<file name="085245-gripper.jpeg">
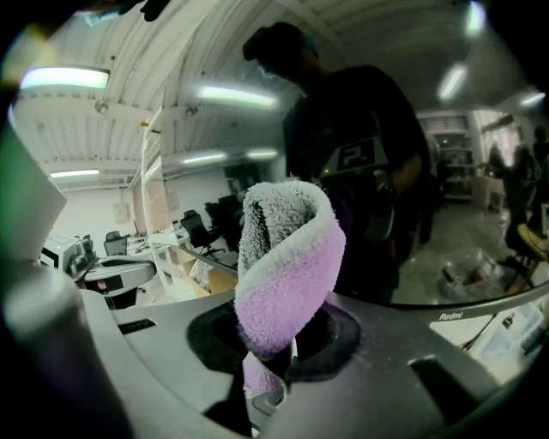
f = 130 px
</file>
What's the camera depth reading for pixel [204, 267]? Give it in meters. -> 0.516
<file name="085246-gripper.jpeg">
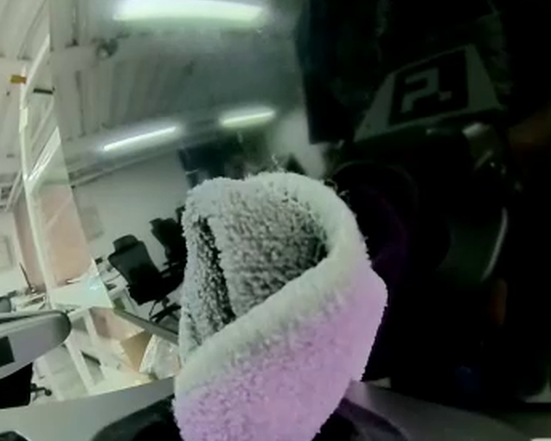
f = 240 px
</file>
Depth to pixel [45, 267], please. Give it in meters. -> 0.664
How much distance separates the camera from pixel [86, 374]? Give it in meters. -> 0.693
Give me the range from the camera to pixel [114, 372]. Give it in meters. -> 0.721
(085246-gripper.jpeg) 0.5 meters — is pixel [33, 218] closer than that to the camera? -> No.
